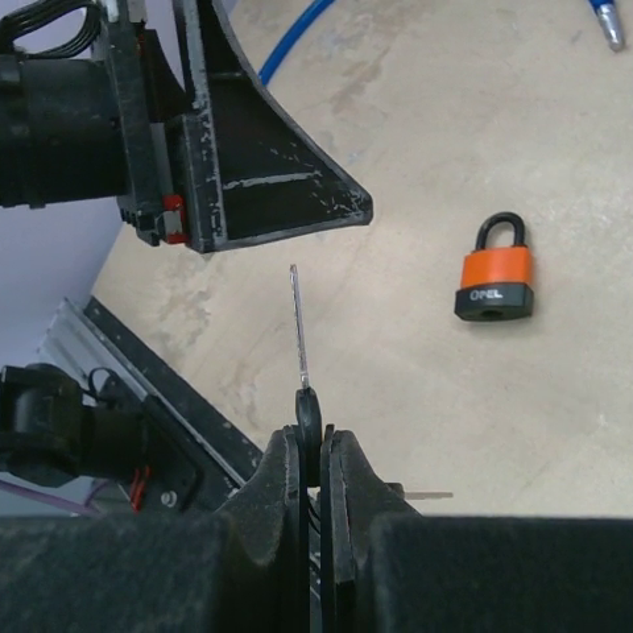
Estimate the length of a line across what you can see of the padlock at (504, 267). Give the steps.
Real span ≈ 4.2 cm
Opposite edges: (463, 267), (532, 267)
Span in the image = 532 - 463 = 69 px
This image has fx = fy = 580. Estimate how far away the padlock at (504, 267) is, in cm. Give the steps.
Depth = focal length × real span / span in the image = 580 × 4.2 / 69 = 35.3 cm
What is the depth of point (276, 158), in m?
0.23
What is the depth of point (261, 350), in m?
0.49
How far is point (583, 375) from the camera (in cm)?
32.1
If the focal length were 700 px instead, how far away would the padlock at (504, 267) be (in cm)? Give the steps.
Depth = focal length × real span / span in the image = 700 × 4.2 / 69 = 42.6 cm
